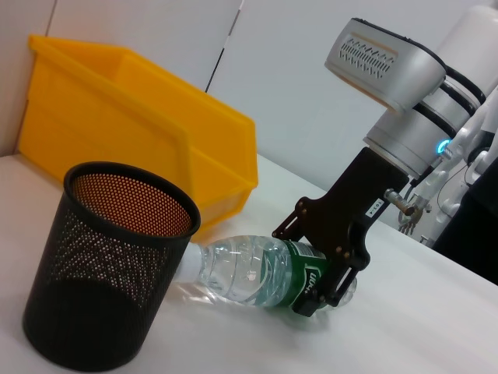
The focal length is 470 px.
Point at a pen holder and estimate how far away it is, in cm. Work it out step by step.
Location: (110, 266)
Edges: (44, 250), (168, 288)
Apparent span = sqrt((168 - 44)^2 + (288 - 250)^2) = 130 px
Actual span: about 7.7 cm
Distance from the camera = focal length * actual span / apparent span = 470 * 7.7 / 130 = 27.8 cm
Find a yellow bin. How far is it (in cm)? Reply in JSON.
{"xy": [156, 132], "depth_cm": 41.0}
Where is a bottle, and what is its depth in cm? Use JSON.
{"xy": [242, 273], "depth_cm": 37.5}
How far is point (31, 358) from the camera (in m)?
0.283
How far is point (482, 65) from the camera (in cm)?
35.7
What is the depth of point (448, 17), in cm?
71.9
